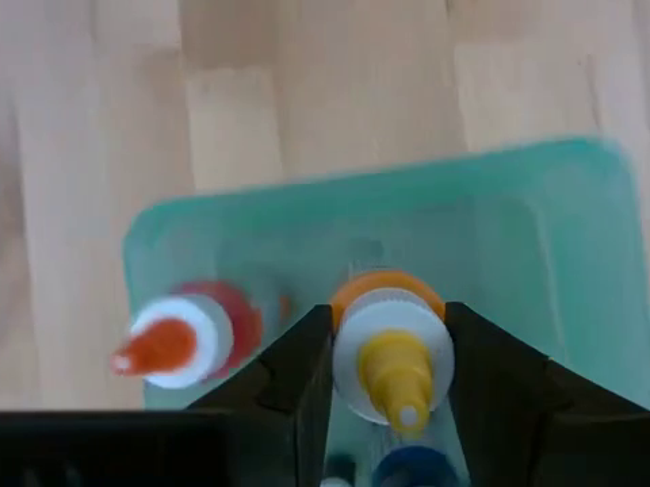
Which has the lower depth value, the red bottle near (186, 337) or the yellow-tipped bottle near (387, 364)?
The yellow-tipped bottle

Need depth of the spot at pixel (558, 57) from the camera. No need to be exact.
212 mm

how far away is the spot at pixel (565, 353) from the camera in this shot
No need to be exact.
203 mm

